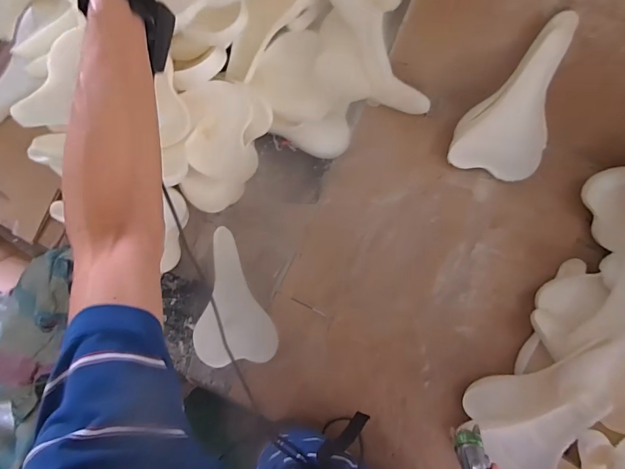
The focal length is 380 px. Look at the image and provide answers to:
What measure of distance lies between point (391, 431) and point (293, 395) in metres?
0.199

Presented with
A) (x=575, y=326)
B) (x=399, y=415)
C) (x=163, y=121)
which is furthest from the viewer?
(x=399, y=415)

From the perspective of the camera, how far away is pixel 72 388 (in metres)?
0.220

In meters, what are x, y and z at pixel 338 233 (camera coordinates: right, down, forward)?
(0.052, -0.002, 0.758)

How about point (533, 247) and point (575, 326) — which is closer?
point (575, 326)

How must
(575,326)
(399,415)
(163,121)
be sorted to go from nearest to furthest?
(163,121), (575,326), (399,415)

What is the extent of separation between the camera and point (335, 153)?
76.4cm

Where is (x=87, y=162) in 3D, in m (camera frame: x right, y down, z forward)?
(-0.177, -0.057, 0.297)

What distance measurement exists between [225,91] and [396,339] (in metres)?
0.544

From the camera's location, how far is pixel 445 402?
2.292 ft

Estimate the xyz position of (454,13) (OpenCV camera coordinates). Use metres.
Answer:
(0.250, -0.389, 0.665)

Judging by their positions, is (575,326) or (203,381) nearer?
(575,326)

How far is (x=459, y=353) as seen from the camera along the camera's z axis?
0.709m

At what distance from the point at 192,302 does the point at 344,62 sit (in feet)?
1.797

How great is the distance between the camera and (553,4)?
23.16 inches

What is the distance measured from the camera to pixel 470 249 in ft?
2.458

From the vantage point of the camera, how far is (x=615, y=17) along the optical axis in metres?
0.586

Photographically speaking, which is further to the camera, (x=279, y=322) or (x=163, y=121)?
(x=279, y=322)

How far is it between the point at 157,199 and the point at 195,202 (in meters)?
0.367

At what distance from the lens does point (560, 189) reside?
0.745 meters

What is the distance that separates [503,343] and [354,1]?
0.659m

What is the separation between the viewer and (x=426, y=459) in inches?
27.42

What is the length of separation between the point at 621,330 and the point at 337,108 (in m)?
0.614
